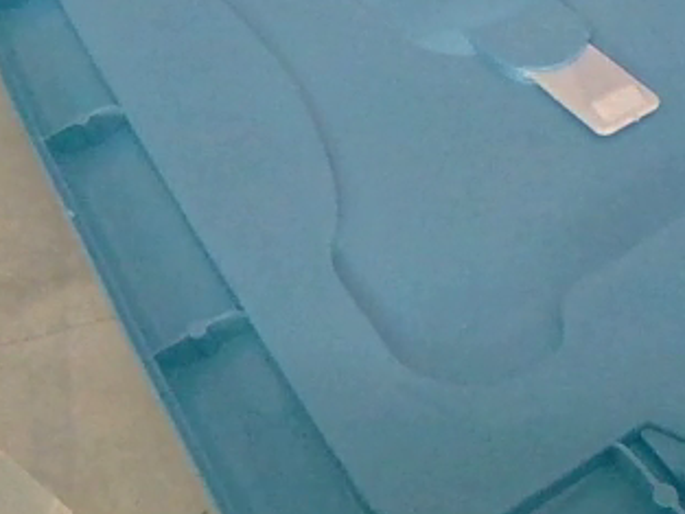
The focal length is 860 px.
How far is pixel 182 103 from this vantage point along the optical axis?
22.5 cm

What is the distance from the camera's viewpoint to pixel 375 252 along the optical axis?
0.620 feet

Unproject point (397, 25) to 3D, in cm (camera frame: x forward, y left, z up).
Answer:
(23.1, -1.5, 6.3)

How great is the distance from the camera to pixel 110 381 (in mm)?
187

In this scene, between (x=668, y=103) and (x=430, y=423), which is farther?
(x=668, y=103)

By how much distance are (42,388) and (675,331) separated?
0.132 m

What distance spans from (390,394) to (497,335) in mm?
25

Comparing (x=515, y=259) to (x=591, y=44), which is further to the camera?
(x=591, y=44)

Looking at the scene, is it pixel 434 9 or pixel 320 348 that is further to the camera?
pixel 434 9

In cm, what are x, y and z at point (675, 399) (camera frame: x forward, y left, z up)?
(15.9, -6.2, -2.6)

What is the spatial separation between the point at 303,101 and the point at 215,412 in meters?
0.085

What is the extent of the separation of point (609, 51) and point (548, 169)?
4.3cm

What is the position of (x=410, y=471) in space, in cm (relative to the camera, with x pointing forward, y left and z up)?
(16.0, -1.3, -3.9)

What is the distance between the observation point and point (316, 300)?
0.184 meters

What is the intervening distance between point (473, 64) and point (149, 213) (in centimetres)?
8.9

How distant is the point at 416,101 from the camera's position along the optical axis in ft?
0.700

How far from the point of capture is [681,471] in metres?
0.152

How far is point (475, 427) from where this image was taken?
162 mm

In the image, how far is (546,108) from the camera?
20.5cm

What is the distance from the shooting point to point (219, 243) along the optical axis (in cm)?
19.6

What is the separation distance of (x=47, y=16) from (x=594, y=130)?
0.166 meters

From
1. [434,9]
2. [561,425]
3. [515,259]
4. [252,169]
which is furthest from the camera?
[434,9]

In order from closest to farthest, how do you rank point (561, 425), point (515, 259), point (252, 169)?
point (561, 425) < point (515, 259) < point (252, 169)
